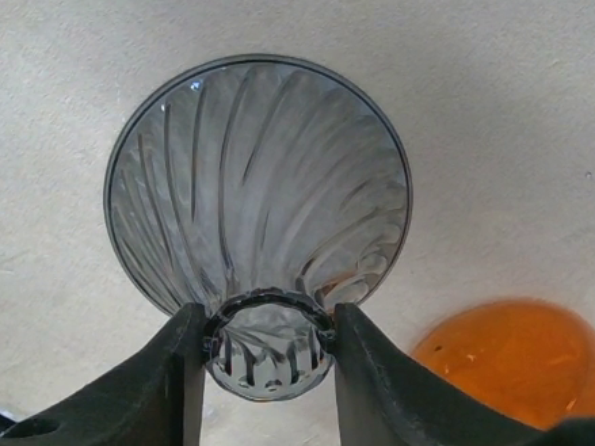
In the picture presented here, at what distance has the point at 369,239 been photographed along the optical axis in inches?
8.44

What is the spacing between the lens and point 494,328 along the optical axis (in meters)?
0.23

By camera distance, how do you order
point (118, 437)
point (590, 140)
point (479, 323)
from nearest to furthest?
point (118, 437), point (590, 140), point (479, 323)

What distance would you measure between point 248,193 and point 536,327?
125 mm

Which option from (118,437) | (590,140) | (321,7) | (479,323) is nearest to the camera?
(118,437)

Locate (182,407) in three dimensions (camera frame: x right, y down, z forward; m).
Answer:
(-0.016, 0.026, 0.081)

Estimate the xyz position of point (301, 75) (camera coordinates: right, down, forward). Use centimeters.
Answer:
(0.1, -4.7, 19.3)

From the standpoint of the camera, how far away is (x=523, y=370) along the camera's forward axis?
0.745 ft

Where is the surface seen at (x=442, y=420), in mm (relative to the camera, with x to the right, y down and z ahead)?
(19, 25, 75)

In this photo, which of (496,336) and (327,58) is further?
(496,336)

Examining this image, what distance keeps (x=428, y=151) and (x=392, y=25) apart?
45mm

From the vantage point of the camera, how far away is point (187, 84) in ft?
0.63

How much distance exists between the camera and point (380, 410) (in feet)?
0.27

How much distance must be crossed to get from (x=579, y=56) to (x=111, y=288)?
7.21 inches

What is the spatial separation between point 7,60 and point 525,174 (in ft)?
0.59

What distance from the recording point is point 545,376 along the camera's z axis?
227mm

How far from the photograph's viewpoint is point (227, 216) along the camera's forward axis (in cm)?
20.0

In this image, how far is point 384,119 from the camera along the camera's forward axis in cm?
20.2

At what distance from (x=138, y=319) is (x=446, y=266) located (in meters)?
0.12

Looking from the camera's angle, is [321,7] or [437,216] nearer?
[321,7]

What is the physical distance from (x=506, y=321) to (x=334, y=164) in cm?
9.6

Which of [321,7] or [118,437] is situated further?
[321,7]

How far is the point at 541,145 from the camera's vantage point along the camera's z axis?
21.1 centimetres
